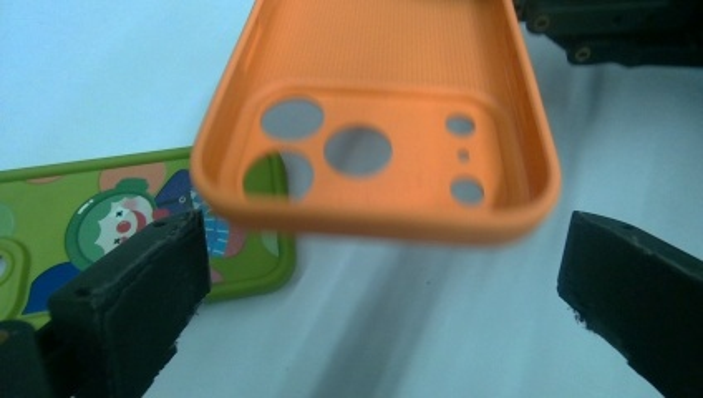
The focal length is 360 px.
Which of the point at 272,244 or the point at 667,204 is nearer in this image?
the point at 272,244

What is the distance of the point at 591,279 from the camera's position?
75mm

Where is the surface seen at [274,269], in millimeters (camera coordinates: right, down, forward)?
(-32, 30, 153)

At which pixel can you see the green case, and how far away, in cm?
(125, 219), 16.0 cm

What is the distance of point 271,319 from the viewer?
0.156 metres

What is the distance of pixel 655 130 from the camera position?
0.697ft

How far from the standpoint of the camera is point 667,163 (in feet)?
0.665

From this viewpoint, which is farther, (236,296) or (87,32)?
(87,32)

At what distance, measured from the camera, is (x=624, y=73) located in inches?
9.05

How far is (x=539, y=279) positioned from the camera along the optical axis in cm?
17.0

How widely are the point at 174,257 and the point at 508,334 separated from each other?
5.74 inches

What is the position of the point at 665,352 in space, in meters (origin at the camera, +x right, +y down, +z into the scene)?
(0.055, 0.027, 0.062)

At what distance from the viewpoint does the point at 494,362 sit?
154mm

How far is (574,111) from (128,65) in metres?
0.266

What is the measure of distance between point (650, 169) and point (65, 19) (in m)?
0.360

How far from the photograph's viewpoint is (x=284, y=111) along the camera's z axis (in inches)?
7.96

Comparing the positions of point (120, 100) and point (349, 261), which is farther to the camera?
point (120, 100)

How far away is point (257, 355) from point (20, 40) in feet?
0.765
